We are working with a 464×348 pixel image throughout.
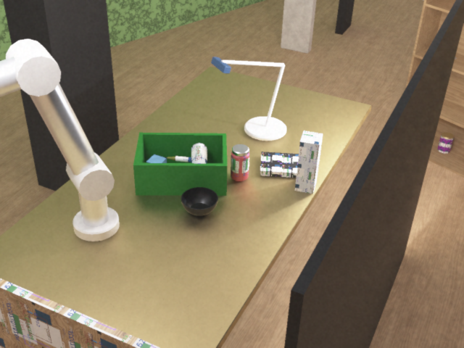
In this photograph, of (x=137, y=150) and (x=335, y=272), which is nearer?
(x=335, y=272)

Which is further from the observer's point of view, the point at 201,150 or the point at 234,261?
the point at 201,150

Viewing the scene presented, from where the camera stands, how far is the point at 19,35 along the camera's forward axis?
276.4 cm

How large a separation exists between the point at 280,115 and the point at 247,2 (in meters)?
3.414

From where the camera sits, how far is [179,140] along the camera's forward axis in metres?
2.112

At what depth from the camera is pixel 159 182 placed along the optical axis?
78.09 inches

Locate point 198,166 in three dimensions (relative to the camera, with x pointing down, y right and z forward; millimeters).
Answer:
(-24, -108, 1951)

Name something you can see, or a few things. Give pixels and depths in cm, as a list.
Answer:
- box (308, 162): 197.7 cm
- bowl (199, 201): 198.0 cm

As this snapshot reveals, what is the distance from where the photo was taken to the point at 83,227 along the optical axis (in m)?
1.819

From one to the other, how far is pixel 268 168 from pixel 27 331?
1051 mm

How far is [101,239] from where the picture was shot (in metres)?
1.818

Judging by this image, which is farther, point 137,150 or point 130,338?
point 137,150

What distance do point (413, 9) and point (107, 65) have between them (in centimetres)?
357.4

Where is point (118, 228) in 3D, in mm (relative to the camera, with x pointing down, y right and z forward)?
(165, -347, 1866)

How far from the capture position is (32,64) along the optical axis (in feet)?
4.730

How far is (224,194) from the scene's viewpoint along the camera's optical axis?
2019mm

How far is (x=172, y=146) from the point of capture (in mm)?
2125

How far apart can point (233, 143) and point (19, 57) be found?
39.09 inches
